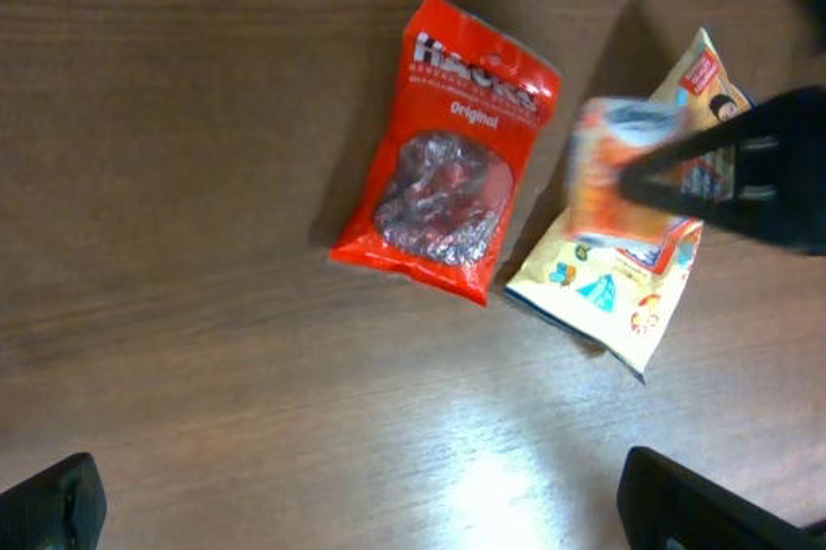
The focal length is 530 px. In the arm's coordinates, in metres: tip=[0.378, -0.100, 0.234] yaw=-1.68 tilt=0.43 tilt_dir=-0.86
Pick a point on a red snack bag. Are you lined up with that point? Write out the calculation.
Red snack bag: pixel (477, 88)
Spot straight below the gripper: (244, 292)
Offset right in the image ≈ 0.134 m
Offset up in the image ≈ 0.123 m
Image right, in the arm's axes = (cos(yaw), sin(yaw)) = (cos(-1.68), sin(-1.68)) = (-0.109, -0.994)
Image up, in the arm's axes = (-sin(yaw), cos(yaw)) = (0.994, -0.109)
Move = offset right · image right + offset up · image up = 0.134 · (-0.109, -0.994) + 0.123 · (0.994, -0.109) = (0.108, -0.147) m
Goal = tip + move = (0.378, -0.100) + (0.108, -0.147) = (0.486, -0.247) m
Length of the move = √(0.108² + (-0.147)²) = 0.182 m
Lined up (within 0.02 m)? 0.182 ≥ 0.02, so no
